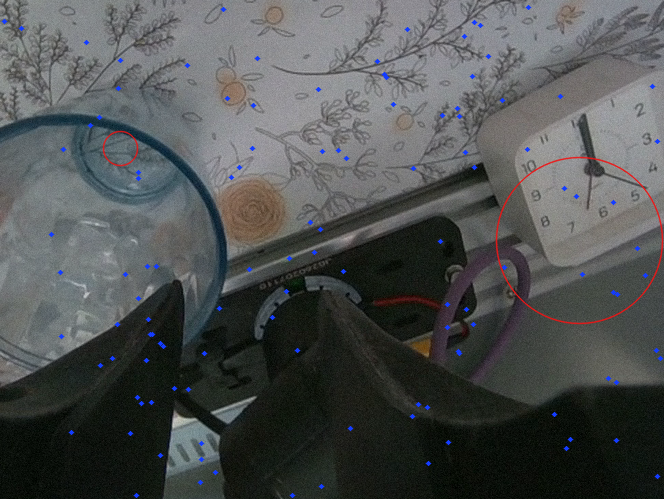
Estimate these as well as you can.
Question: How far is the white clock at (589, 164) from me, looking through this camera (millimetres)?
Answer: Roughly 277 mm.

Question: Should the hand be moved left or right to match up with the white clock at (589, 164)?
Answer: I'm going with right.

